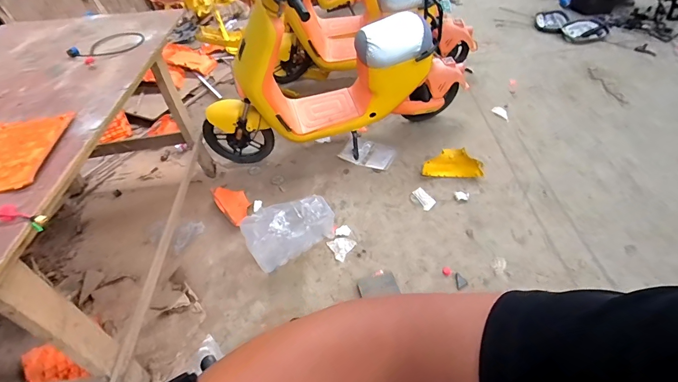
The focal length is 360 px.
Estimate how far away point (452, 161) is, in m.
1.869
